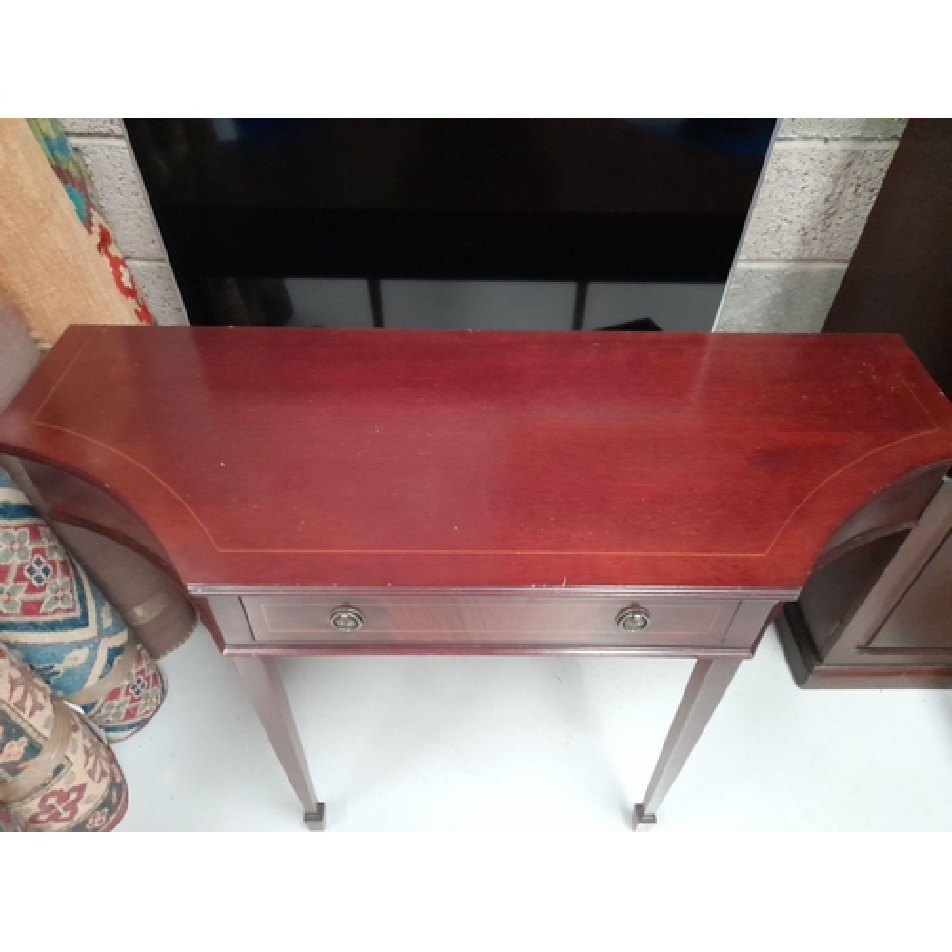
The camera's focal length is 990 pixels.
Q: What is the real-world size of the drawer front at its longest? Round it. Tell me briefly.
A: I make the drawer front about 0.6 metres.
Q: The furniture leg at <686, 730> less wide than 0.07 metres? True or false?
A: true
Q: How far is the tapered square leg at <280, 730> to the drawer front at <490, 619>? Round it. Tell me briefly.
A: 0.4 metres
